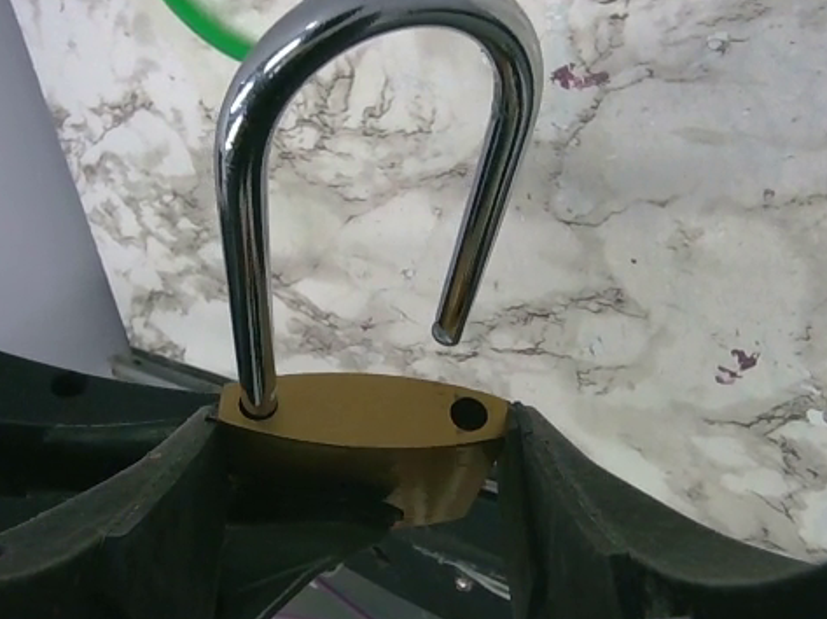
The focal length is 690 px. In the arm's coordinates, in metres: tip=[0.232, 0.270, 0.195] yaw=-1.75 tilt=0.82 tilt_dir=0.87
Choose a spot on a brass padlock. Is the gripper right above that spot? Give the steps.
Brass padlock: at (413, 439)
Spot straight below the gripper: (378, 421)
Gap right in the image: about 0.016 m
Gap up in the image: about 0.007 m, after correcting for the viewing angle (in raw pixels, the point is below the landing spot)
Image right, in the arm's axes = (cos(yaw), sin(yaw)) = (cos(-1.75), sin(-1.75)) = (-0.178, -0.984)
Image up, in the arm's axes = (-sin(yaw), cos(yaw)) = (0.984, -0.178)
Move = gap right * image right + gap up * image up = 0.016 * (-0.178, -0.984) + 0.007 * (0.984, -0.178) = (0.004, -0.017) m
Goal = tip + move = (0.232, 0.270) + (0.004, -0.017) = (0.236, 0.253) m
Distance to move = sqrt(0.004^2 + (-0.017)^2) = 0.017 m
Lined up (within 0.02 m)? 0.017 < 0.02, so yes
